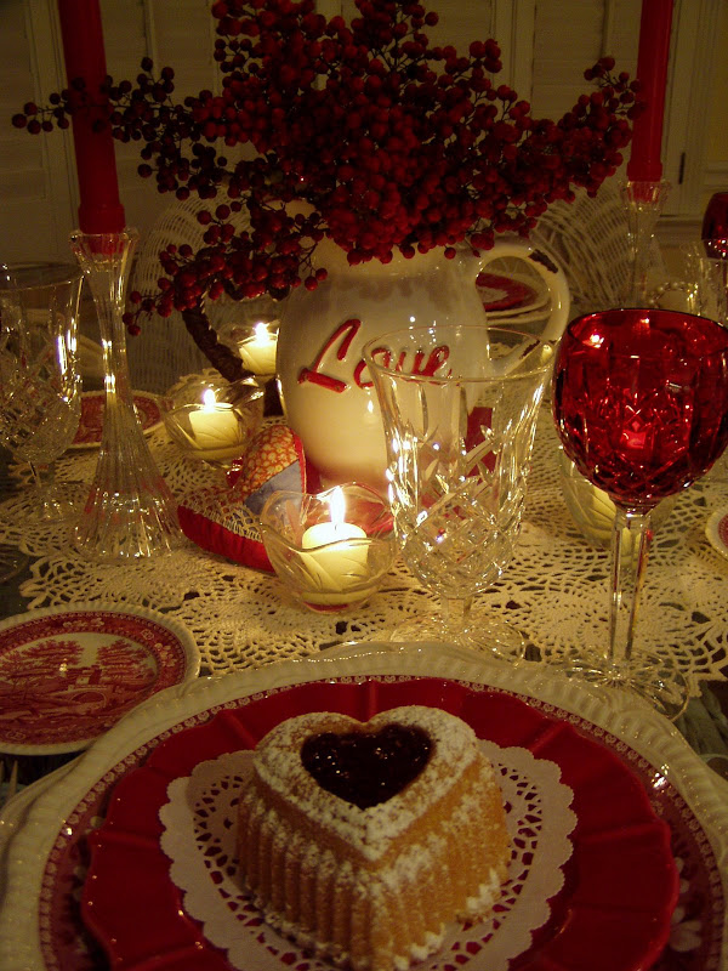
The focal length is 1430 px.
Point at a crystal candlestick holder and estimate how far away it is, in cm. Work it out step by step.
Location: (124, 446)
Endpoints: (102, 234), (131, 560)
Apparent size = sqrt((131 - 102)^2 + (560 - 234)^2) = 327 px
Actual size ≈ 21.2 cm
Depth = focal length * actual size / apparent size = 1430 * 21.2 / 327 = 92.7 cm
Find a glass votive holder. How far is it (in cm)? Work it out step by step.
Location: (329, 545)
Endpoints: (260, 518), (390, 567)
Apparent size = sqrt((390 - 260)^2 + (567 - 518)^2) = 139 px
Actual size ≈ 8.2 cm
Depth = focal length * actual size / apparent size = 1430 * 8.2 / 139 = 84.4 cm
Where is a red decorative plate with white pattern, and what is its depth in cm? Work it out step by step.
Location: (96, 416)
Endpoints: (79, 425), (159, 407)
Apparent size = sqrt((159 - 79)^2 + (425 - 407)^2) = 82 px
Actual size ≈ 6.5 cm
Depth = focal length * actual size / apparent size = 1430 * 6.5 / 82 = 113.4 cm
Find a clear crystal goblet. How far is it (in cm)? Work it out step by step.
Location: (459, 465)
Endpoints: (456, 327), (464, 645)
Apparent size = sqrt((464 - 456)^2 + (645 - 327)^2) = 318 px
Actual size ≈ 18.1 cm
Depth = focal length * actual size / apparent size = 1430 * 18.1 / 318 = 81.4 cm
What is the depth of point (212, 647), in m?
0.817
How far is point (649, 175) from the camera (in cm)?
106.1
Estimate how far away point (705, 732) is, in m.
0.741
